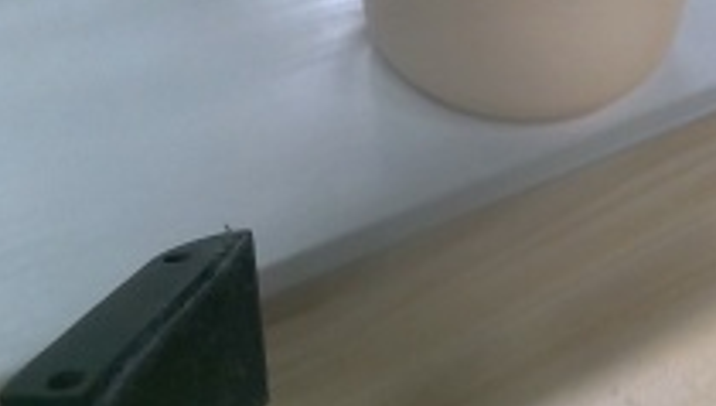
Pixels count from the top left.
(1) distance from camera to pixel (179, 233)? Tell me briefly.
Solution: Around 17.3 cm.
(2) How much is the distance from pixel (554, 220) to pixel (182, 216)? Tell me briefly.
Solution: ~8.9 cm
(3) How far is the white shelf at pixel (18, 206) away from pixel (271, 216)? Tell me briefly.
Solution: About 5.6 cm, straight-line.
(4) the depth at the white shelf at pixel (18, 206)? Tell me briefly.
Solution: Maybe 18.1 cm.
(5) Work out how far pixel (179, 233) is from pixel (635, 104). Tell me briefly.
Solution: It comes to 11.9 cm.
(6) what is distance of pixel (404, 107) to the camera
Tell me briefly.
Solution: Maybe 19.4 cm.
